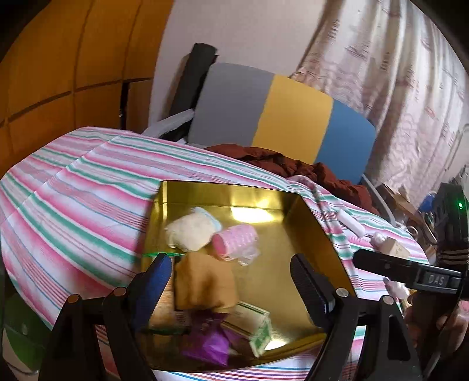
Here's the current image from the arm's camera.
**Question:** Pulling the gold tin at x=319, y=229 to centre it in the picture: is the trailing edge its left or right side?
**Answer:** right

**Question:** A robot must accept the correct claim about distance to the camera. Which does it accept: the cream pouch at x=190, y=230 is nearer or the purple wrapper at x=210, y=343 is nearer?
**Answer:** the purple wrapper is nearer

